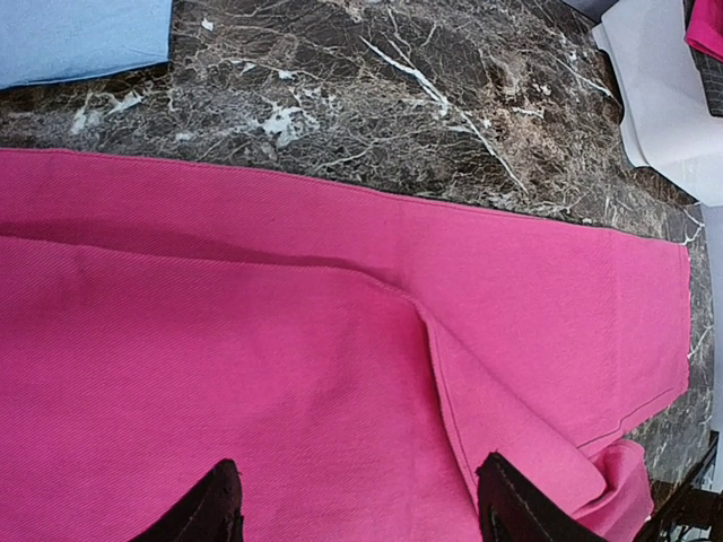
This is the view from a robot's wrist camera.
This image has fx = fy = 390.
Operator: What distance separates the surface at (663, 252) from the camera?
Robot: The z-distance from the camera to the surface at (663, 252) is 374 millimeters.
Operator: What's the spatial distance between the surface at (569, 16) and the surface at (278, 392)?
Robot: Taking depth into account, the surface at (569, 16) and the surface at (278, 392) are 533 millimeters apart.
Operator: how about the surface at (278, 392), is it farther than 400 millimeters from the camera
(Y/N)
Robot: N
Operator: What distance is the surface at (250, 477) from the camera at?
Robot: Relative to the camera, the surface at (250, 477) sits at a depth of 171 millimeters.
